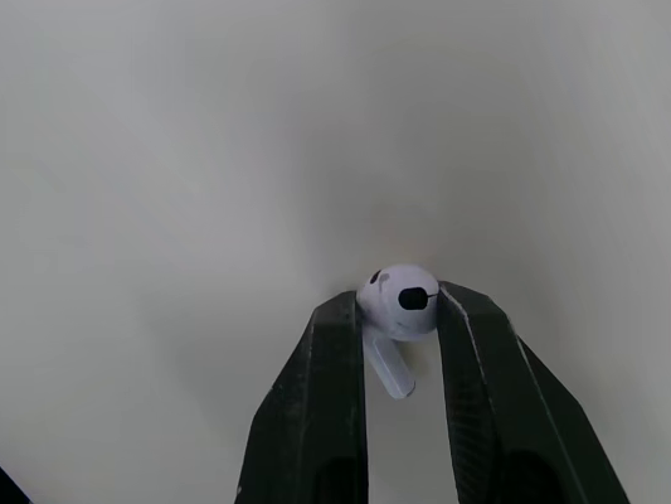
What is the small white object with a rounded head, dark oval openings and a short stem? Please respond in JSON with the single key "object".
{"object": "earbud"}
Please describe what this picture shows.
The picture shows a white wireless earbud positioned between the two dark jaws of a gripper, against a plain pale grey surface.
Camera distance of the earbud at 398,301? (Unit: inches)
~3.5 inches
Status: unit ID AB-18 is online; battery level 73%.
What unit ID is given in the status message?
The unit ID given is AB-18.
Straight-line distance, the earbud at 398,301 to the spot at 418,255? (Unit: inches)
~0.6 inches
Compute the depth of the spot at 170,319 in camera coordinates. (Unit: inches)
~4.2 inches
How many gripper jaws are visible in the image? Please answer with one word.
Two
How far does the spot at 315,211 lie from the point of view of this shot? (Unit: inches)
~3.9 inches
